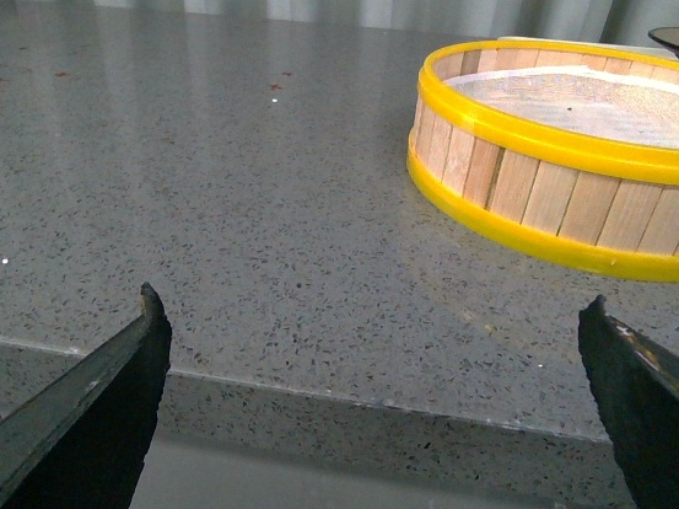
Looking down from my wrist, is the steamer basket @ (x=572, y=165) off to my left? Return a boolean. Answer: false
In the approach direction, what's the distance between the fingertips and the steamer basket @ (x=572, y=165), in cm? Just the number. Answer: 12.5
